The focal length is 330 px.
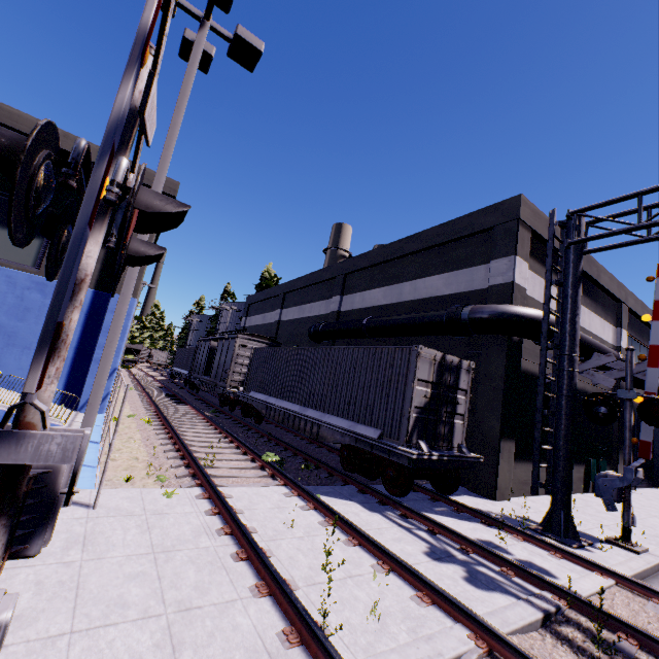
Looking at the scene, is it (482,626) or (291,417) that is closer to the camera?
(482,626)

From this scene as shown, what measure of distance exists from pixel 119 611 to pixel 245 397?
48.1 feet

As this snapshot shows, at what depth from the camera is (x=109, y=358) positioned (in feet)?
18.9

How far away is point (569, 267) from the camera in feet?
30.7

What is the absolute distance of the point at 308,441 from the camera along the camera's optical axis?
15.2 m

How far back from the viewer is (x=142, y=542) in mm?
4750

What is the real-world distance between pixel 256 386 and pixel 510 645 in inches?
577

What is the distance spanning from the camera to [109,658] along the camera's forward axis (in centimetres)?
288

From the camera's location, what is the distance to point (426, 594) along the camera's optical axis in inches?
183

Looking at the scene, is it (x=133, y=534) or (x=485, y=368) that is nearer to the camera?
(x=133, y=534)

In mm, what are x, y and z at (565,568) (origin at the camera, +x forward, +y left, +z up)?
(6430, -4611, -4672)

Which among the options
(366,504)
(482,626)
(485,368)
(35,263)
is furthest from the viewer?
(35,263)

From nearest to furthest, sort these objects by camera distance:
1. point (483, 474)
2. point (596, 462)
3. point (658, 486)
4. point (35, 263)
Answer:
point (483, 474) < point (35, 263) < point (596, 462) < point (658, 486)

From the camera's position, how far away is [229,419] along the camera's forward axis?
1814 cm

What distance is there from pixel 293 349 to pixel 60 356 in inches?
485

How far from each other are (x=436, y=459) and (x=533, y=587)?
3048 millimetres

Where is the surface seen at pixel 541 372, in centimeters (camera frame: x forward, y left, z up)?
(912, -586, -118)

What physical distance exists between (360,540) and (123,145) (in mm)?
6583

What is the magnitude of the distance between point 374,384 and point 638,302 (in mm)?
19819

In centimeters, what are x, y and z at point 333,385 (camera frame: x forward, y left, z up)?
(1161, -13, -198)

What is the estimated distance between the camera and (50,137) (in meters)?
1.93

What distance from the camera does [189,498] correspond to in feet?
21.5

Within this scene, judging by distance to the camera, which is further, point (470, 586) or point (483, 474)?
point (483, 474)
